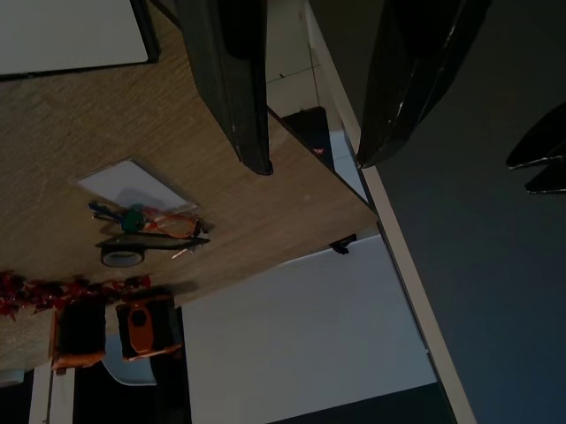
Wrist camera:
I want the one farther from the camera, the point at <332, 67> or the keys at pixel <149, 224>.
The point at <332, 67>.
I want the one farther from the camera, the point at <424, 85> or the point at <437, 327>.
The point at <437, 327>.
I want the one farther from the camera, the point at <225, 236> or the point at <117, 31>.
The point at <225, 236>.
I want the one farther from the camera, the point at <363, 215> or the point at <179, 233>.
The point at <363, 215>.
